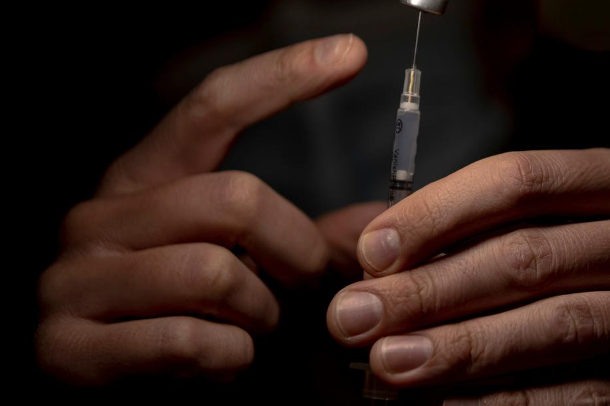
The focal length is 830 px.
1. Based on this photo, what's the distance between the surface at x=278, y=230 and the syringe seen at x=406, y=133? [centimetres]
~5.2 centimetres
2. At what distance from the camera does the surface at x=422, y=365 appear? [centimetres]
~23.0 centimetres
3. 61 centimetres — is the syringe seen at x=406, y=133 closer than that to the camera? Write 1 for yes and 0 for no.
1
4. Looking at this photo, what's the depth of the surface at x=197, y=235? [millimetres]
~264 millimetres
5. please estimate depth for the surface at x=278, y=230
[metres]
~0.265 metres
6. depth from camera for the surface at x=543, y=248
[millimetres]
~240 millimetres
